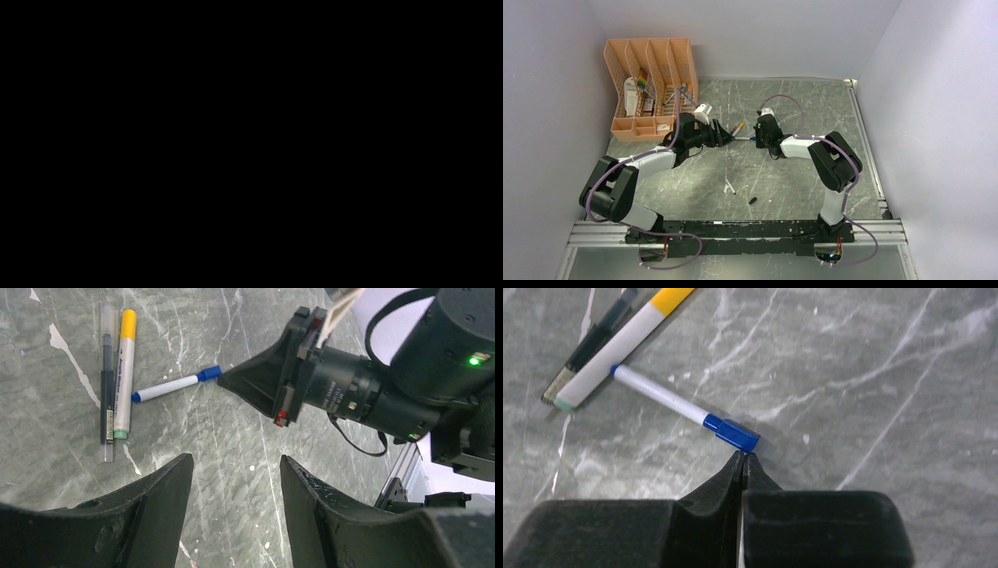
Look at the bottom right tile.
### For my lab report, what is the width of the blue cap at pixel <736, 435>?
The blue cap at pixel <736, 435> is approximately 1.2 cm in width.

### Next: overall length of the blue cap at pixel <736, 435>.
At its longest, the blue cap at pixel <736, 435> measures roughly 3.5 cm.

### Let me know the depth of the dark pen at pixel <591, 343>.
The range from the camera to the dark pen at pixel <591, 343> is 16.2 cm.

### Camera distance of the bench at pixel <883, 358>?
Along the camera's viewing axis, the bench at pixel <883, 358> is 14.4 cm out.

